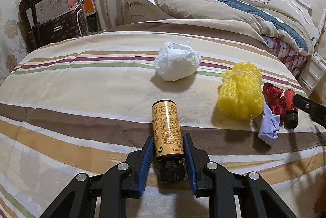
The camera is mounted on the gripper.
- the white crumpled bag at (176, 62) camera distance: 15.7 cm
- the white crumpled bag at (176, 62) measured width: 5.2 cm
